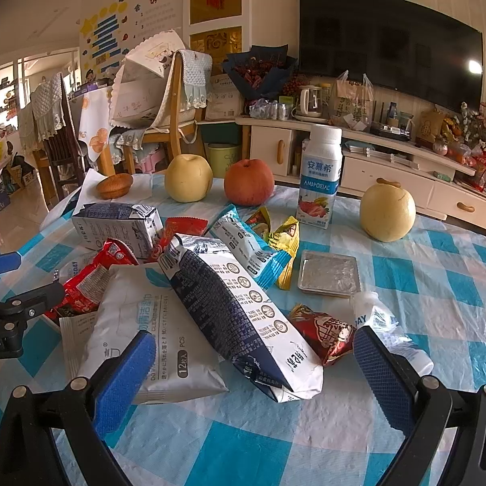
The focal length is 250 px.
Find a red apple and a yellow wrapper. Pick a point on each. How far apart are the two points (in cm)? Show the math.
Red apple: at (249, 183), depth ≈ 34.0 cm
Yellow wrapper: at (285, 237), depth ≈ 24.4 cm
Difference across the image ≈ 9.6 cm
Depth difference = 34.0 - 24.4 = 9.6 cm
Distance = √(difference across the image² + depth difference²) = √(9.6² + 9.6²) = 13.6 cm
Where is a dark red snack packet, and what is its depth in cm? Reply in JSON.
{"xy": [329, 335], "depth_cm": 16.6}
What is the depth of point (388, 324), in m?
0.179
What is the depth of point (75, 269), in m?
0.223
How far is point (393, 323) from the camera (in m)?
0.182
